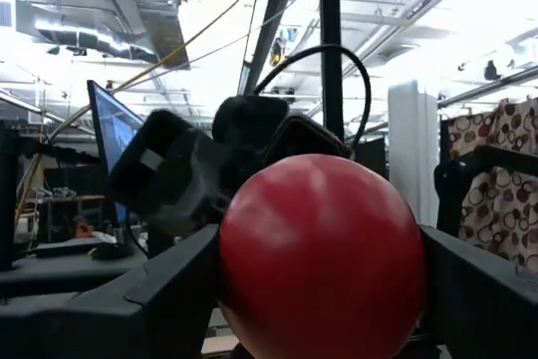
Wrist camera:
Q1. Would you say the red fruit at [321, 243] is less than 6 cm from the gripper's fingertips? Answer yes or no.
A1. Yes.

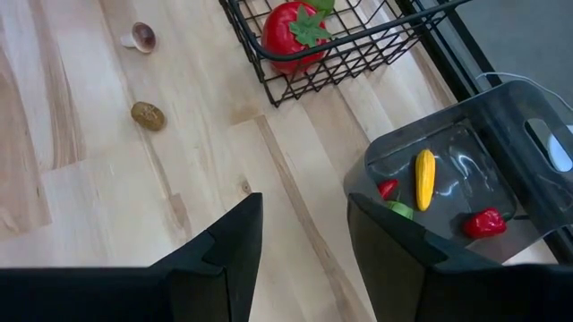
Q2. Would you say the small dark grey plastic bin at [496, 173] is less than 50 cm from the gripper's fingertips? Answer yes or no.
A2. Yes.

